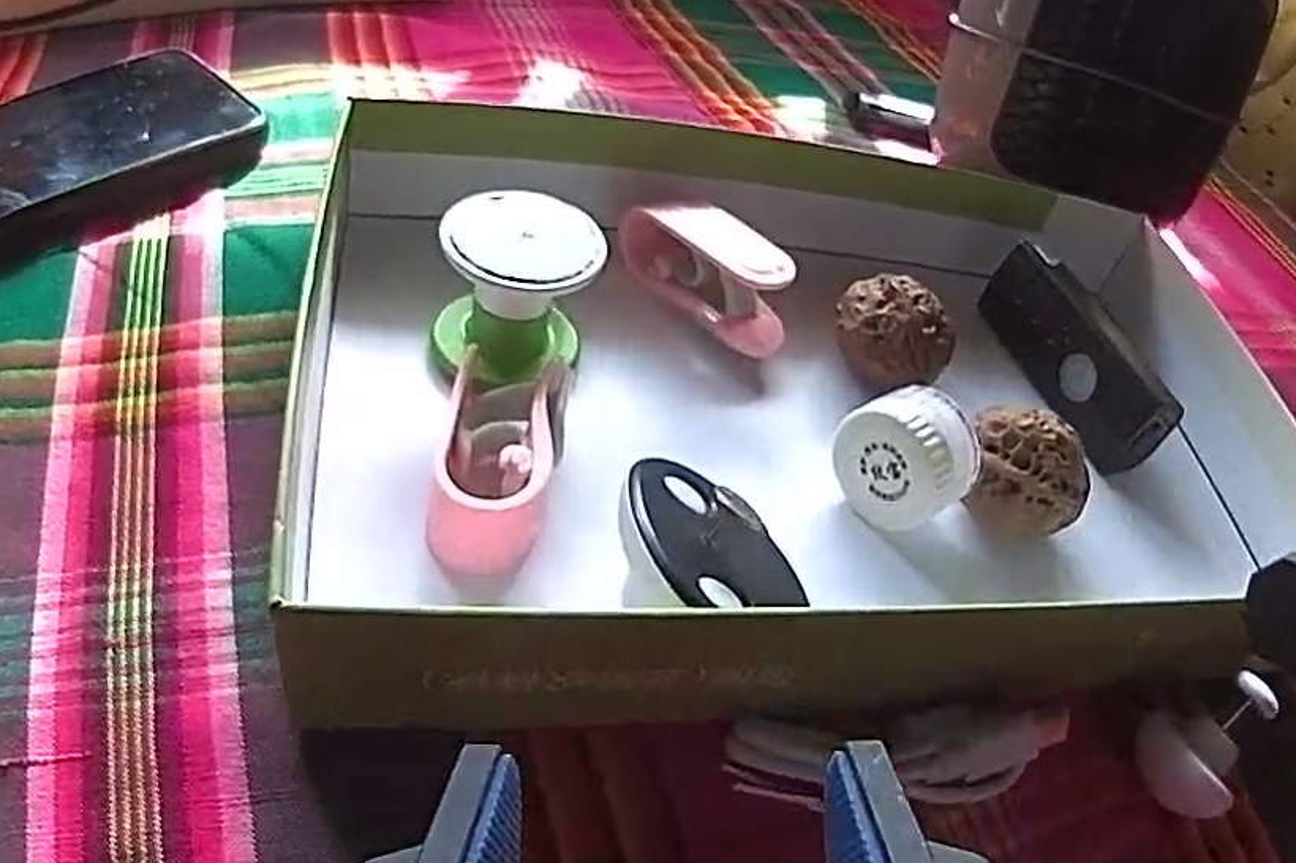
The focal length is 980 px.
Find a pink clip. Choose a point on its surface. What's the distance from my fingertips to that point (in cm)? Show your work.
Where the fingertips would meet: at (666, 775), depth ≈ 13.1 cm
Pink clip: at (699, 258), depth ≈ 22.8 cm
Forward = object depth - fingertip depth = 22.8 - 13.1 = 9.7 cm
Right of the fingertips ≈ 0.8 cm
Down from the fingertips ≈ -9.8 cm
Straight-line distance = √(forward² + right² + down²) = √(9.7² + 0.8² + (-9.8)²) = 13.8 cm
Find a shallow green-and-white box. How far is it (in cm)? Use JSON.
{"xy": [926, 615], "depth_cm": 14.8}
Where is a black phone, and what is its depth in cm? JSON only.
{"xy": [128, 136], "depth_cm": 22.6}
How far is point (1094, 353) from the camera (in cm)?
23.4
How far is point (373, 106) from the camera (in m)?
0.211
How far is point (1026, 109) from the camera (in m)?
0.293
